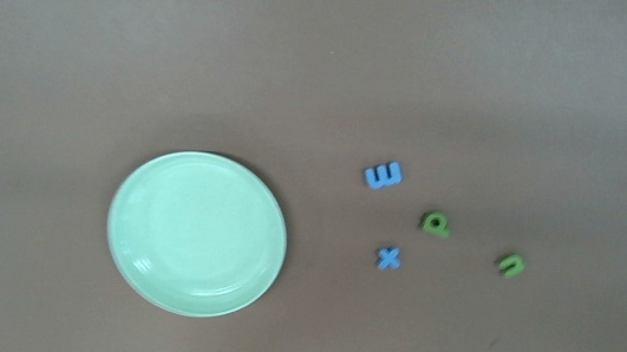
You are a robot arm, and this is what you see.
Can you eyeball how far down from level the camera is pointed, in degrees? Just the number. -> 76
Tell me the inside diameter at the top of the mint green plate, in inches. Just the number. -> 7.5
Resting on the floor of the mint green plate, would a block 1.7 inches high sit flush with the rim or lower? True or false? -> false
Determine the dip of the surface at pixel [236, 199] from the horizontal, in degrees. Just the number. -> 2
